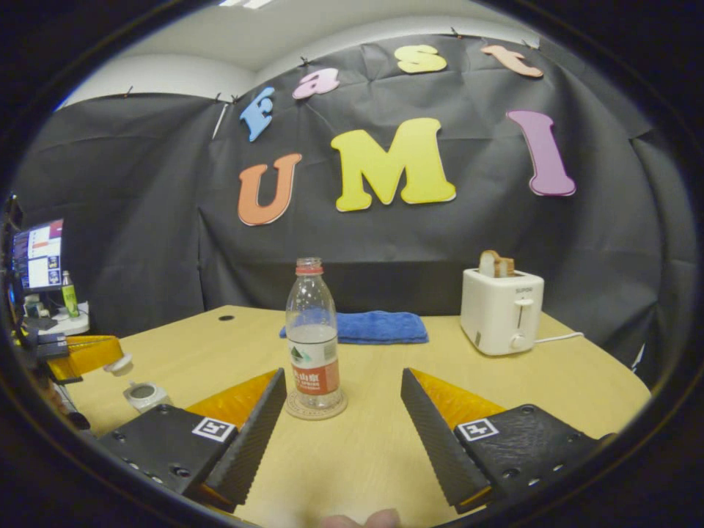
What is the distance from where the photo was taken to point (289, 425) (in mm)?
208

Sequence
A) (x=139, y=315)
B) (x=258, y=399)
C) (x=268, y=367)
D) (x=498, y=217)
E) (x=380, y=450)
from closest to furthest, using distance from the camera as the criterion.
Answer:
(x=258, y=399)
(x=380, y=450)
(x=268, y=367)
(x=498, y=217)
(x=139, y=315)

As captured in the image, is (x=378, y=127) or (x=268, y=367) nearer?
(x=268, y=367)

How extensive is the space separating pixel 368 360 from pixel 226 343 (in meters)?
0.327

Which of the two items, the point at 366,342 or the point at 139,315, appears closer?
the point at 366,342

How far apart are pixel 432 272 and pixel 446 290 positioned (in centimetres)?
6.9

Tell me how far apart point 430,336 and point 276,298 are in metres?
0.557

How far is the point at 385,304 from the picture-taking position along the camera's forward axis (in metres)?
0.702

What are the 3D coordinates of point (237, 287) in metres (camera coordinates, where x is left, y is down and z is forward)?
(0.449, 0.098, 0.875)

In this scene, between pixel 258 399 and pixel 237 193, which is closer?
pixel 258 399

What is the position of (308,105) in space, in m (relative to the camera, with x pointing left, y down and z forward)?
(0.158, -0.722, 0.752)

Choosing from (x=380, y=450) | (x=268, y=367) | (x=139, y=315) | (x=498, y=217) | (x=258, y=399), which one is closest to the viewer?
(x=258, y=399)

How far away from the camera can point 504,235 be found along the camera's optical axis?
557mm

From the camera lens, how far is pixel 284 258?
0.794 metres

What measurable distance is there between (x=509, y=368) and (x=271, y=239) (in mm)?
800

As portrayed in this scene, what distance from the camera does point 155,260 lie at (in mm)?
798

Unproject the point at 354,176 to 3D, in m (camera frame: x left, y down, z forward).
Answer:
(-0.011, -0.309, 0.706)

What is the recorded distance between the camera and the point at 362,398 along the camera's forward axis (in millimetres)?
272

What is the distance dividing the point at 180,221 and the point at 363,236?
0.811 m

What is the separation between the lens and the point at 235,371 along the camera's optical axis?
34.1 cm

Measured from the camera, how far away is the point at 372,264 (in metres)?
0.699

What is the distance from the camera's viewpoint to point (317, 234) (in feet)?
2.484

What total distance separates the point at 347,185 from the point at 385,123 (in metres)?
0.274
